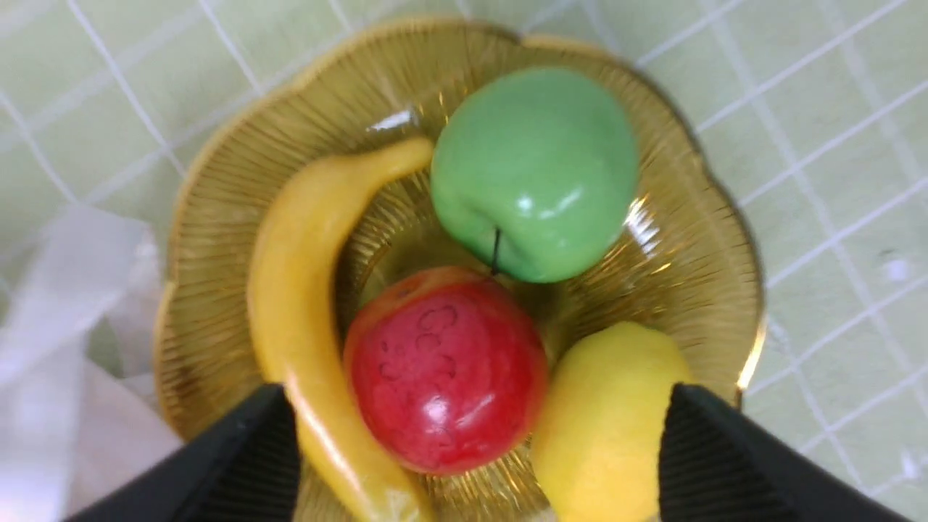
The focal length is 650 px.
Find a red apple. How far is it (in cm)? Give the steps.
Pixel: (446, 370)
Endpoints: (412, 275), (483, 465)
Span in the image = √((483 - 412)² + (465 - 275)²) = 203 px
Actual span ≈ 7.5 cm
Depth = focal length × actual span / span in the image = 650 × 7.5 / 203 = 24.0 cm
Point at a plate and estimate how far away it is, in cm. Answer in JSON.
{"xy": [217, 180], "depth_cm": 25.8}
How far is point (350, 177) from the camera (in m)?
0.256
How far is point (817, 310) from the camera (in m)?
0.302
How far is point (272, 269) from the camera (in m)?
0.248
